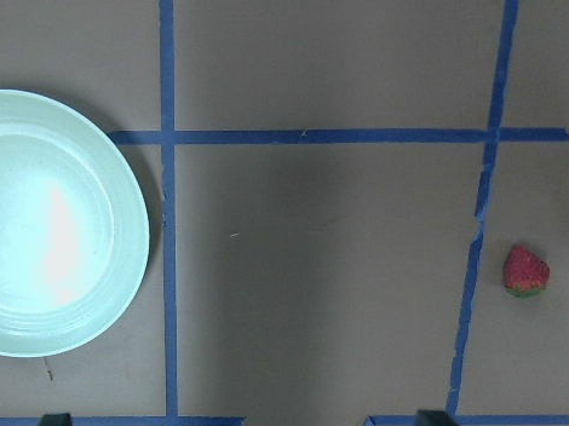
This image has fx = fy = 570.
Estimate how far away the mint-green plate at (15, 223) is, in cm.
42.3
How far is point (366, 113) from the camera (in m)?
0.41
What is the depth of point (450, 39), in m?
0.39
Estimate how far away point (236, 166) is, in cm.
42.1
